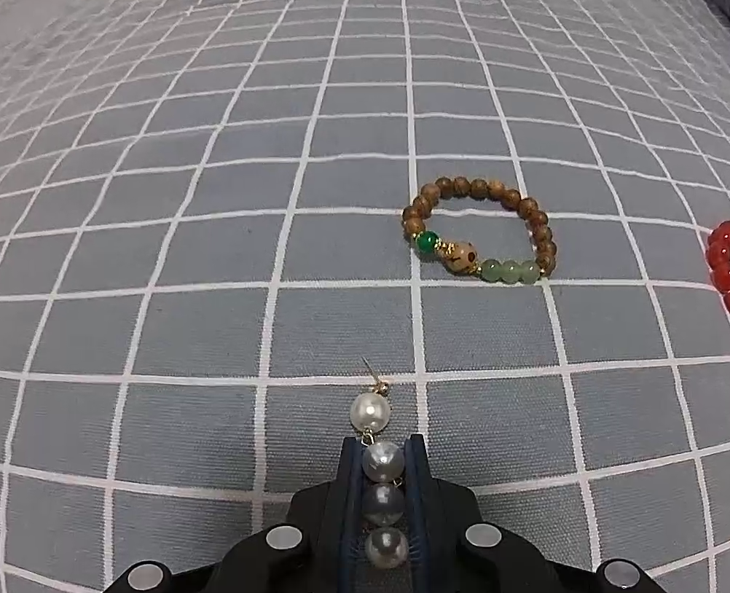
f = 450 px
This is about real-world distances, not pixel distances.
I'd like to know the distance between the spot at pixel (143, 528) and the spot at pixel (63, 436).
1.8 inches
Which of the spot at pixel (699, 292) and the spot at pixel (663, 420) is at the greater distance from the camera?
the spot at pixel (699, 292)
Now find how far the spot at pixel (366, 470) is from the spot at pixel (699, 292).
6.5 inches
